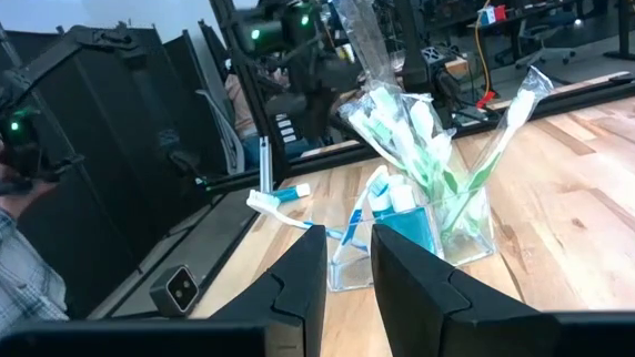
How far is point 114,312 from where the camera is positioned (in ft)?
7.355

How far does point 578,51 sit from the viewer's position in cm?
423.4

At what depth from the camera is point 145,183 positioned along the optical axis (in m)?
3.047

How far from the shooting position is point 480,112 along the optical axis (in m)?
0.745

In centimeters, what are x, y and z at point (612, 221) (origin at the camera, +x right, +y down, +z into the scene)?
(29.9, 4.3, 36.1)

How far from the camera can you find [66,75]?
8.380 ft

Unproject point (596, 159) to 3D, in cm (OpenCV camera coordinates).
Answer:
(37.5, -2.6, 48.2)

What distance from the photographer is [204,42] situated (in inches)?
141.94

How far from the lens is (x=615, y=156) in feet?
1.549

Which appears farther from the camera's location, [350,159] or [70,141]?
[70,141]

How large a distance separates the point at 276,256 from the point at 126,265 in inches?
101.04

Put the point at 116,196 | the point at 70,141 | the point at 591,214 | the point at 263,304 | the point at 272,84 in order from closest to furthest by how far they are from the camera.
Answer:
the point at 263,304
the point at 591,214
the point at 272,84
the point at 70,141
the point at 116,196

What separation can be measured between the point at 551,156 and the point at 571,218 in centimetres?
18.0

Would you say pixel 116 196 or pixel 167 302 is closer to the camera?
pixel 167 302

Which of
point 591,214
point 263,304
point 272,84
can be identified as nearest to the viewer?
point 263,304

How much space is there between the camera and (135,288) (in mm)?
2438

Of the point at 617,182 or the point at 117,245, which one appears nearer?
the point at 617,182

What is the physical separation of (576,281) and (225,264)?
426 millimetres

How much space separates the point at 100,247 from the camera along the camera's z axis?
2476 mm

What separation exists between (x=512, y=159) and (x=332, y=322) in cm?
39.5

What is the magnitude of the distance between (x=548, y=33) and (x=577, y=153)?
4646mm

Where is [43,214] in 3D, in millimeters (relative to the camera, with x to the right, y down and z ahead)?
(-1638, 216, 2168)

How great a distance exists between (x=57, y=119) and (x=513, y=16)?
426.7 centimetres
